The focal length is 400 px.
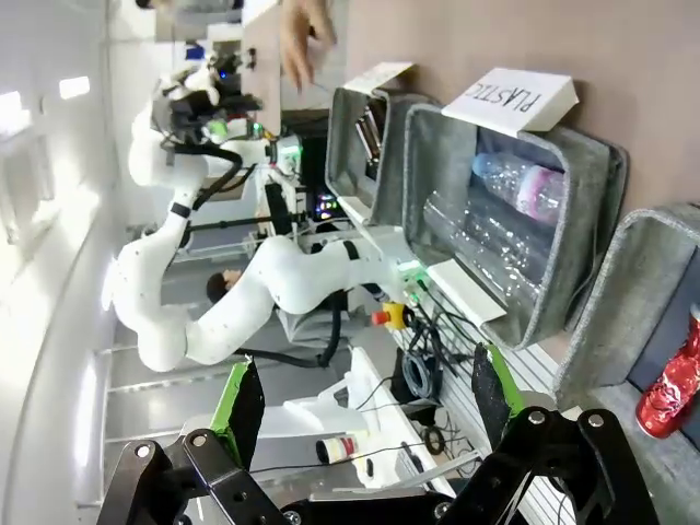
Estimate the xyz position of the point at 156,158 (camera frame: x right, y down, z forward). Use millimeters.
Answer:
(-336, -210, 656)

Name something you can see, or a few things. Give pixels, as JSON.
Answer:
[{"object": "red can", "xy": [677, 383]}]

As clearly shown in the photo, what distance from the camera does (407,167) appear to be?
0.518 m

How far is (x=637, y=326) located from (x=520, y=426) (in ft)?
0.843

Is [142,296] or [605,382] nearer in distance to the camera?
[605,382]

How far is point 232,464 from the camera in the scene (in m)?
0.085

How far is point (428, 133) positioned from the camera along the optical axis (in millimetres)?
491

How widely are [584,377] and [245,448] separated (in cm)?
29.4

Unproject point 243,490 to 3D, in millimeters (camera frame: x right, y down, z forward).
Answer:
(-21, 48, 77)

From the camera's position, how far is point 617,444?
7.5 centimetres

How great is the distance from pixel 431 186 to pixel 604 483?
496mm

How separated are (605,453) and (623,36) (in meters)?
0.366

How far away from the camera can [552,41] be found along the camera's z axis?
0.340m

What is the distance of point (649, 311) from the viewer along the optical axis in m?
0.252

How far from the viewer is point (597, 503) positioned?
0.225ft

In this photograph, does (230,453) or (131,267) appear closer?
(230,453)

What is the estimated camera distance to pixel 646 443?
242 mm

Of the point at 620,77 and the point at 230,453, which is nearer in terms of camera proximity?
the point at 230,453
